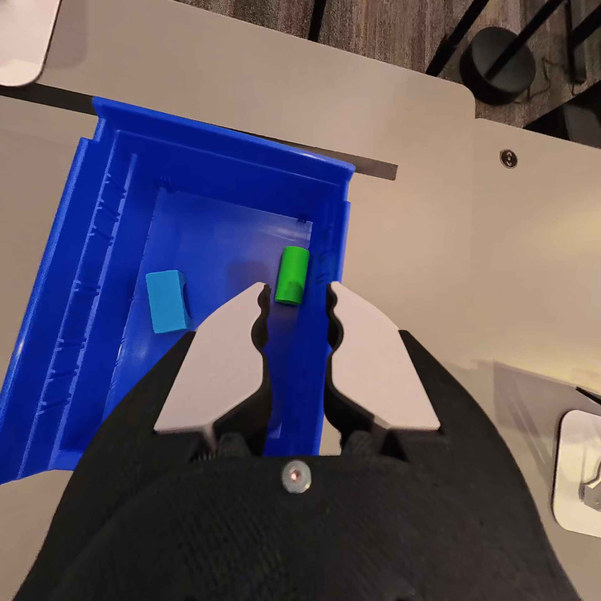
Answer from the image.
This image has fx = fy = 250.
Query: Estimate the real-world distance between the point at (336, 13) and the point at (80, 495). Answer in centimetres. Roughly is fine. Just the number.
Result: 187
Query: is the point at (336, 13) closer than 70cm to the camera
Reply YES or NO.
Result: NO.
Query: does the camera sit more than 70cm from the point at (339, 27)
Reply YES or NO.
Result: YES.
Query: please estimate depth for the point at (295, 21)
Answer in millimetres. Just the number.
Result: 1183
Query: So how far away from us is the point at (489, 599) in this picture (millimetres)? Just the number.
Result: 37
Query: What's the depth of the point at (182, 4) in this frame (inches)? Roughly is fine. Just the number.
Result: 13
